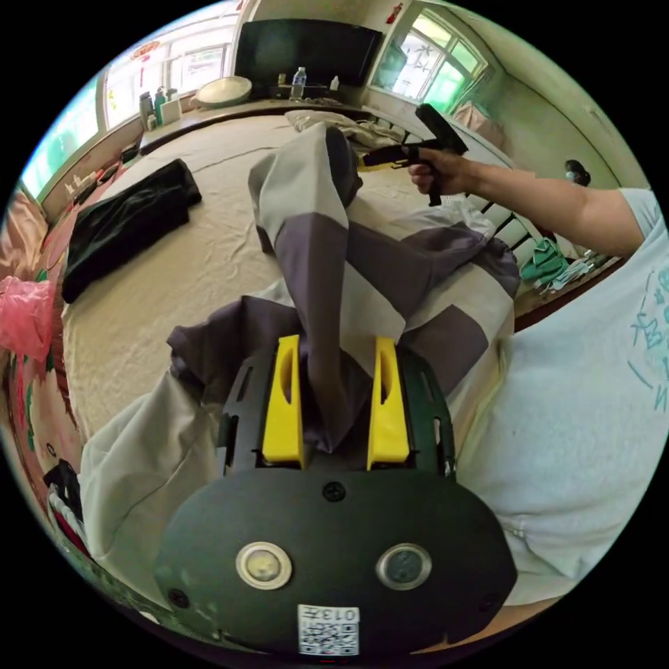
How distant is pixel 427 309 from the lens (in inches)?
9.81

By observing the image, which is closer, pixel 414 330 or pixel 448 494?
pixel 448 494

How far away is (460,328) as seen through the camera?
23.8 centimetres

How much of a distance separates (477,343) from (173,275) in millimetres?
457

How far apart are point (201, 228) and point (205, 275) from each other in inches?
4.43

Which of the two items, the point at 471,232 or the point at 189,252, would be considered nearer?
the point at 189,252

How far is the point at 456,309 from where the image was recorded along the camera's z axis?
253 millimetres

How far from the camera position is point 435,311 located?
0.248m

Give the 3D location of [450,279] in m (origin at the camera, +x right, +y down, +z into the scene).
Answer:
(0.183, -0.097, 0.281)

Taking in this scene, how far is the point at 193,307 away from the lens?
22.1cm

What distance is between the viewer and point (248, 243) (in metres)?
0.270

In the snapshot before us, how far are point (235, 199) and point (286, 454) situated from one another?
43.1cm

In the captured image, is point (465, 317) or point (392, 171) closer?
point (465, 317)

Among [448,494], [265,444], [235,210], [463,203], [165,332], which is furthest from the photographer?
[463,203]

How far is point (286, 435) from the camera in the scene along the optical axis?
6.6 cm

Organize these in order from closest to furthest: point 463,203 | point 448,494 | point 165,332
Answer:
point 448,494 → point 165,332 → point 463,203

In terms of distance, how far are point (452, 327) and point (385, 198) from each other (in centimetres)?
35.7

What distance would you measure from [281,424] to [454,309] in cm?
27.4

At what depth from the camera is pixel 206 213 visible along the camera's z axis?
27.1cm

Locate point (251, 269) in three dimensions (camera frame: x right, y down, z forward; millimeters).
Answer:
(-126, -101, 258)

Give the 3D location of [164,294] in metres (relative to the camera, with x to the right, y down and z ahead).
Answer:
(-0.255, -0.065, 0.215)

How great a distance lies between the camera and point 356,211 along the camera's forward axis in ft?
1.138

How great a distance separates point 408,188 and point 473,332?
47.2 cm
